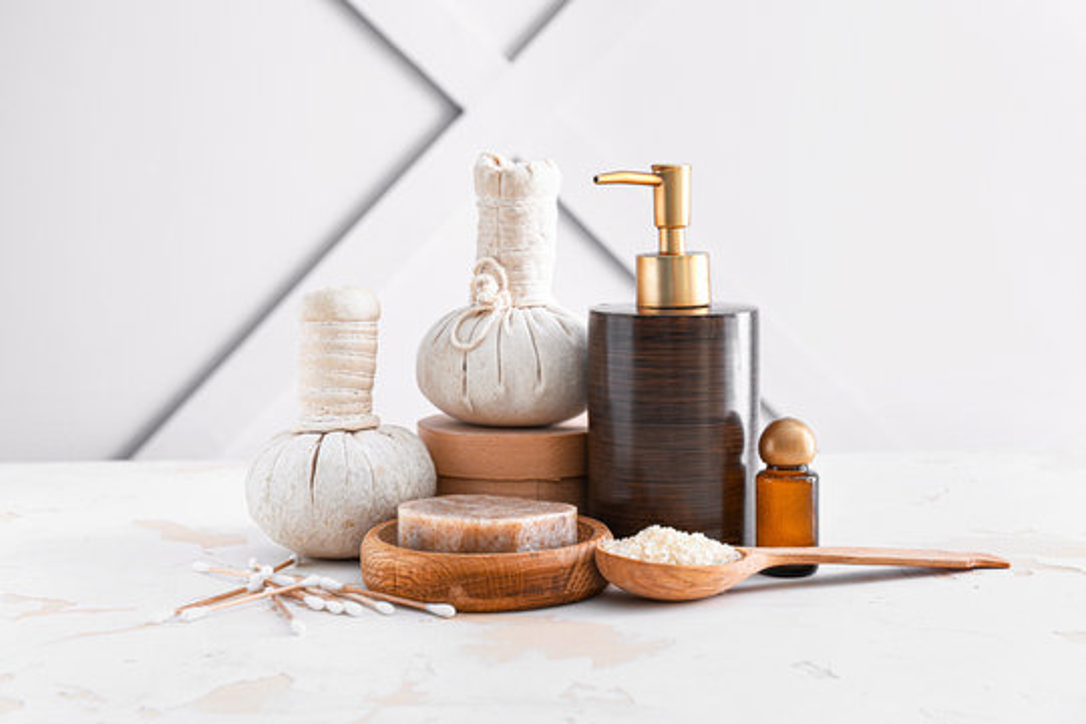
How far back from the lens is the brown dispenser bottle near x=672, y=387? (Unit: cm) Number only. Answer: 81.0
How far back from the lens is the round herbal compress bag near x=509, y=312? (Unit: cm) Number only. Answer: 86.2
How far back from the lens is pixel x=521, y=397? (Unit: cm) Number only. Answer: 84.9
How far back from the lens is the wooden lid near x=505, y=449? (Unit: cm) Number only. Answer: 84.3
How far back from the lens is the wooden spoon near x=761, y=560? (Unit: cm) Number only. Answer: 78.5
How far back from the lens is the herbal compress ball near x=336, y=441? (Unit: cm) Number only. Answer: 83.0
